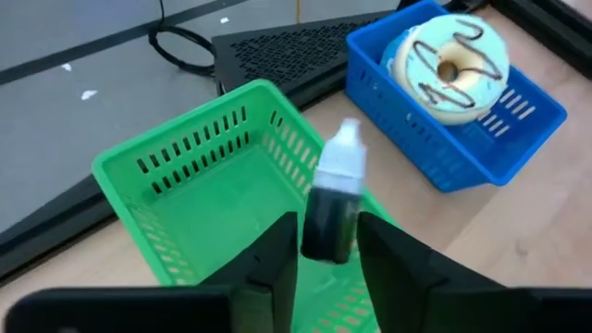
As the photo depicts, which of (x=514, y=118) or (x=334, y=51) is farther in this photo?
(x=334, y=51)

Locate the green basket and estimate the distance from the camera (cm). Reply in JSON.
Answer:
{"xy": [200, 200], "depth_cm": 20.4}

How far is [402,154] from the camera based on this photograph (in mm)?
258

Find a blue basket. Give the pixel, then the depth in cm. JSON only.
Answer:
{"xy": [462, 147], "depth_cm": 19.6}

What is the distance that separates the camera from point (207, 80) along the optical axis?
1241 millimetres

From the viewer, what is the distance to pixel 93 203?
17.7 centimetres

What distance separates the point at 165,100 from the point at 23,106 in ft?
1.562

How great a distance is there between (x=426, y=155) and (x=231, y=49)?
0.535 meters

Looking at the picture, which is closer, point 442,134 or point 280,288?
point 280,288

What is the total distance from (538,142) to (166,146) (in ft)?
0.819

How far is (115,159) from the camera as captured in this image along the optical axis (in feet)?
0.497

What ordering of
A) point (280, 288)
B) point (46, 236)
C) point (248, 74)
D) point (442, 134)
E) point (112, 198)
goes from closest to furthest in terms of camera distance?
point (280, 288) < point (112, 198) < point (46, 236) < point (442, 134) < point (248, 74)

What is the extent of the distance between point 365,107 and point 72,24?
152.9cm

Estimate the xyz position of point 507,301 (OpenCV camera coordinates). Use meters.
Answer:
(0.028, 0.017, 0.039)

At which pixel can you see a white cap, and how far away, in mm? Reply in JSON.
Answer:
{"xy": [340, 161], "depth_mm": 102}

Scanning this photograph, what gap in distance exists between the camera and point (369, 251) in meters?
0.091

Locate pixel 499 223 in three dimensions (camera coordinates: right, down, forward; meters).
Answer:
(0.164, 0.044, 0.243)

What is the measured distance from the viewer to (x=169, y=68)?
1236 millimetres

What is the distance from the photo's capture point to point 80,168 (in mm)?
994

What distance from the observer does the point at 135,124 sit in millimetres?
1099
